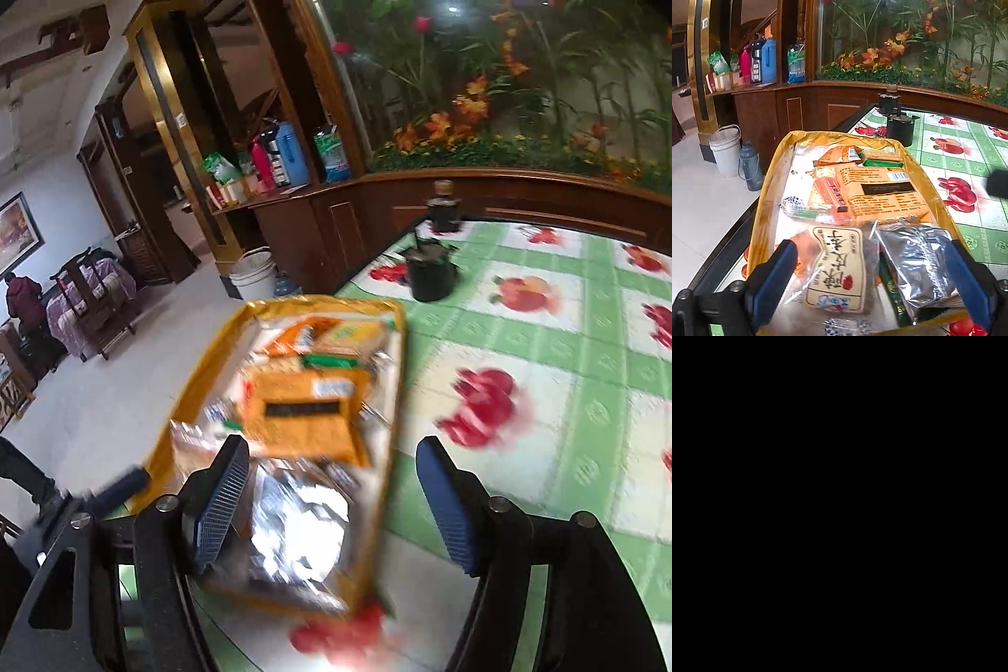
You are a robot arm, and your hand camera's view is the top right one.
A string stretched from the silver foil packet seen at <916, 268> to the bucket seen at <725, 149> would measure 1.807 m.
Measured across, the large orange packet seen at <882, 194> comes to 0.085 m.
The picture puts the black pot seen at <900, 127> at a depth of 0.406 m.
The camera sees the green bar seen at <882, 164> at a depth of 0.251 m.
